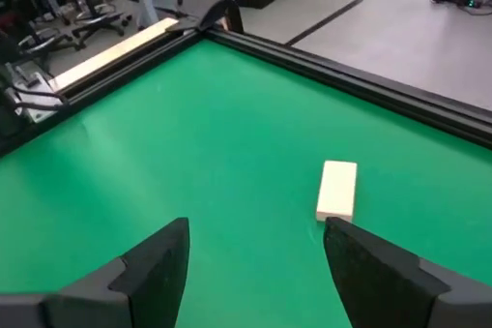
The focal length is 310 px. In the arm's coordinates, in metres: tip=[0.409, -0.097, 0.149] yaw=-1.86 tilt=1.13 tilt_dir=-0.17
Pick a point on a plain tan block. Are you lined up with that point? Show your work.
Plain tan block: at (338, 190)
Spot straight below the gripper: below the picture
Offset right in the picture ≈ 0.056 m
Offset up in the picture ≈ 0.119 m
Picture right, in the arm's axes = (cos(yaw), sin(yaw)) = (cos(-1.86), sin(-1.86)) = (-0.285, -0.958)
Picture up, in the arm's axes = (-sin(yaw), cos(yaw)) = (0.958, -0.285)
Move = offset right × picture right + offset up × picture up = 0.056 × (-0.285, -0.958) + 0.119 × (0.958, -0.285) = (0.098, -0.088) m
Target = tip + move = (0.409, -0.097) + (0.098, -0.088) = (0.507, -0.185) m
Distance to move = √(0.098² + (-0.088)²) = 0.132 m
Lined up (within 0.02 m)? 0.132 ≥ 0.02, so no
